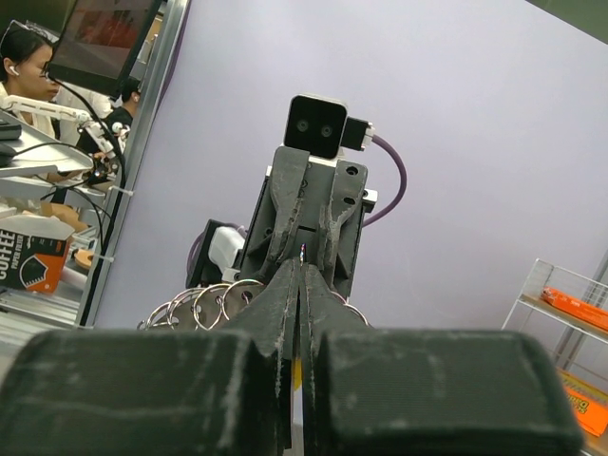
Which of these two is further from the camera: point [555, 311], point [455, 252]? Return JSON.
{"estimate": "point [455, 252]"}
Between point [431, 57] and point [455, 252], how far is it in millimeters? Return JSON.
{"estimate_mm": 391}
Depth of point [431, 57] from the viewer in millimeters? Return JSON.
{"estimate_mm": 700}
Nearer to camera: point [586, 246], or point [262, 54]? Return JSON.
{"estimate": "point [262, 54]"}
